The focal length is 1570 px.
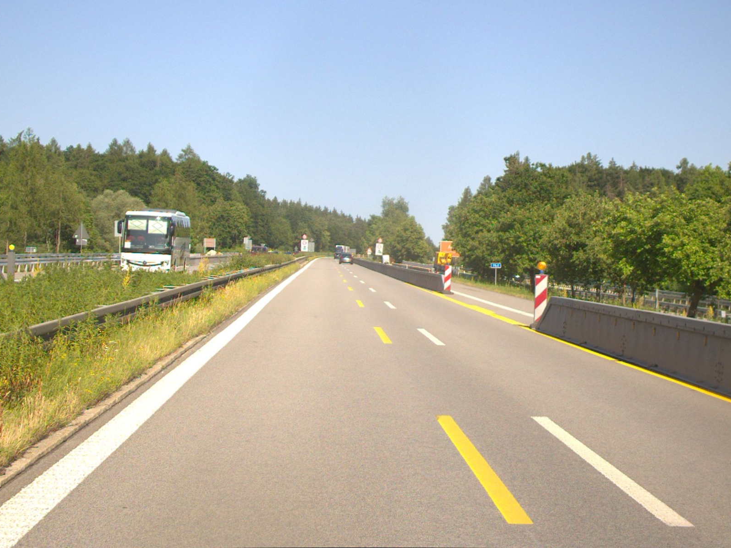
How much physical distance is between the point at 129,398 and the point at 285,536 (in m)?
7.07

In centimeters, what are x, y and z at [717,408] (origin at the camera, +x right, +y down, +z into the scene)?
(365, 138, 1628)

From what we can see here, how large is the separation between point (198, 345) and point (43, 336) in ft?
31.4

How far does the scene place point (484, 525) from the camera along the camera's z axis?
29.8ft

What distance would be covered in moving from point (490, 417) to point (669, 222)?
3545 cm

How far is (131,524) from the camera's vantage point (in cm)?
887

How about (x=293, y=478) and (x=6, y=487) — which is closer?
(x=6, y=487)

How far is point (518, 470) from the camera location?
11448mm

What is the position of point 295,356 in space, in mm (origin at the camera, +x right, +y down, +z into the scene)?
(-1042, 1217, 23286)

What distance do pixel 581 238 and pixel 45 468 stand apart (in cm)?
5733

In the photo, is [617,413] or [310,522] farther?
[617,413]

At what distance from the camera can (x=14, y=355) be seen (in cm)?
1238

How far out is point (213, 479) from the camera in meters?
10.8

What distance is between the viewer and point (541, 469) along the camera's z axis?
11.4m

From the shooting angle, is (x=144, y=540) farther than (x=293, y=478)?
No

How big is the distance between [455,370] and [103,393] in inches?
309

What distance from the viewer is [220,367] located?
67.7ft

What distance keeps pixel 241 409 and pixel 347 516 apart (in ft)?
20.4

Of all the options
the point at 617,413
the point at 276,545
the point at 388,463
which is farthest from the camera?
the point at 617,413

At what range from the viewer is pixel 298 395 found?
17.0 meters

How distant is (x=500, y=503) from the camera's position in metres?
9.86

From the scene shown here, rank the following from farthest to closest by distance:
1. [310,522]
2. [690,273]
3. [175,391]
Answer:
[690,273] → [175,391] → [310,522]

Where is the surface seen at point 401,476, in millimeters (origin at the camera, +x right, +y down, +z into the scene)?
(254, 1410, 10943)
